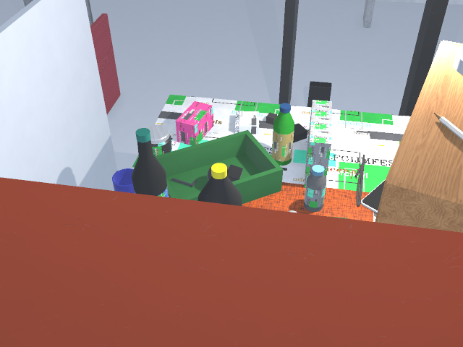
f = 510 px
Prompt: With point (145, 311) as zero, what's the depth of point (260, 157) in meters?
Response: 0.74 metres

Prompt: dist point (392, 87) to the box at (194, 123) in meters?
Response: 2.12 metres

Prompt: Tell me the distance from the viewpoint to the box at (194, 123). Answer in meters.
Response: 1.50 metres

